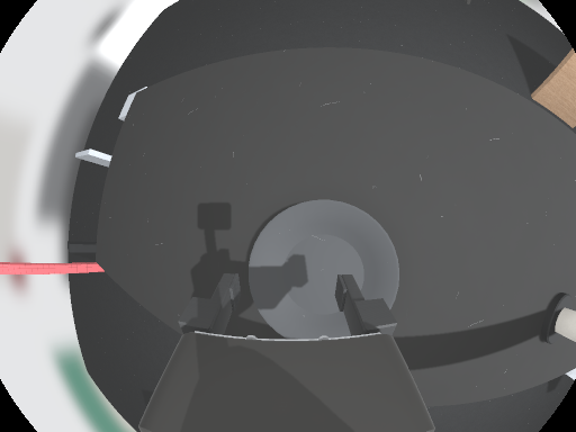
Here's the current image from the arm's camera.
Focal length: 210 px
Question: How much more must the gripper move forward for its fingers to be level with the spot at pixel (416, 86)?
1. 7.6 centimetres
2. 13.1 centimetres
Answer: 2

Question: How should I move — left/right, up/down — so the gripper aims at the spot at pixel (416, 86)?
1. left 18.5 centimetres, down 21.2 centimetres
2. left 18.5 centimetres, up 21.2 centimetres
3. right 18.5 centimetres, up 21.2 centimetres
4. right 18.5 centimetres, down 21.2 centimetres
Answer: 3

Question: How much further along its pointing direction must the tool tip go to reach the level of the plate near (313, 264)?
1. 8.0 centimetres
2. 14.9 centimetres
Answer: 1

